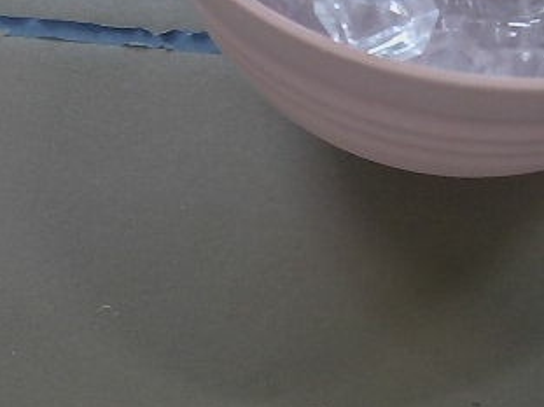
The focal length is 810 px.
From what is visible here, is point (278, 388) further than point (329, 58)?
Yes

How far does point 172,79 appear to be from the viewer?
307 mm

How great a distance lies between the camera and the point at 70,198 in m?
0.282

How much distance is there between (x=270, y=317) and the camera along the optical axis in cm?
25.7

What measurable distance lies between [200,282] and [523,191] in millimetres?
115

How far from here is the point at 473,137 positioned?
19.7 centimetres

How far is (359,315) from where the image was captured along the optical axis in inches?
10.11

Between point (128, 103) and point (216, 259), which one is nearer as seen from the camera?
point (216, 259)

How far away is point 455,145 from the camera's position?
20.4 centimetres

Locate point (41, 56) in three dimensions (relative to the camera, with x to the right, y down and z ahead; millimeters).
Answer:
(-87, -55, 314)

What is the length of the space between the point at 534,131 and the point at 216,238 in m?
0.118

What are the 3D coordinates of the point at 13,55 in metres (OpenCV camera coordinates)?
(-0.098, -0.056, 0.315)

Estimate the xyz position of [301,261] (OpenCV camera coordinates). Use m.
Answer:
(0.010, 0.019, 0.268)

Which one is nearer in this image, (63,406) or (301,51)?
(301,51)

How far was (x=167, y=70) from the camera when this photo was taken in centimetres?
31.0

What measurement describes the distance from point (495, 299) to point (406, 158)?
0.221 ft

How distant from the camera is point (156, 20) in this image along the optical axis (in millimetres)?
323

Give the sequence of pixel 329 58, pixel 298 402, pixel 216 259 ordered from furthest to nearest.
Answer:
pixel 216 259
pixel 298 402
pixel 329 58

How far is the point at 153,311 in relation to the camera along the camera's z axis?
0.850 ft

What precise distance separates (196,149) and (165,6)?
70 mm

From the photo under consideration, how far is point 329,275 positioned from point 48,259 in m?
0.092

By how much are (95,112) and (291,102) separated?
105 millimetres

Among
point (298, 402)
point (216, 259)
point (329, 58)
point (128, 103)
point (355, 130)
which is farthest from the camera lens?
point (128, 103)
